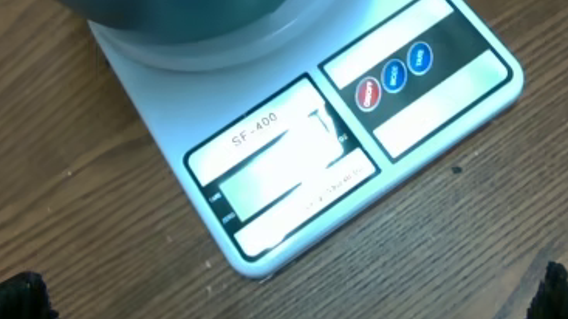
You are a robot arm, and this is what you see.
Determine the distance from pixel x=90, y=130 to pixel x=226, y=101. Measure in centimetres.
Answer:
Just about 8.2 cm.
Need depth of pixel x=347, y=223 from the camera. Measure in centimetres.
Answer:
22.3 cm, roughly.
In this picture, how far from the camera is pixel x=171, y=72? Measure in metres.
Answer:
Depth: 0.237 m.
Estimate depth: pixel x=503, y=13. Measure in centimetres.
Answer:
24.1 cm, roughly.
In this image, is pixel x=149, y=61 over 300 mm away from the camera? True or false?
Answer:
false
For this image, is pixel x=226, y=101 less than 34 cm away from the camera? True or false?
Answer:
true
